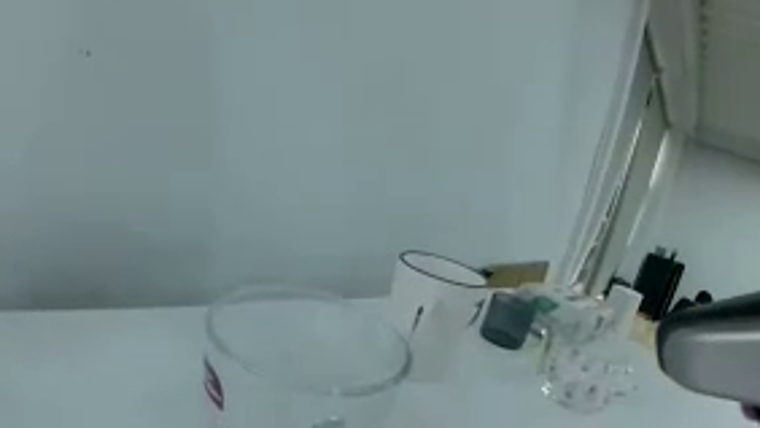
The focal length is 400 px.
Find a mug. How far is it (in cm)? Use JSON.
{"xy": [440, 297], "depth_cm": 29.6}
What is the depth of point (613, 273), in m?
4.142
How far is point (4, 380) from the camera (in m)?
0.195
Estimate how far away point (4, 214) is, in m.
0.318
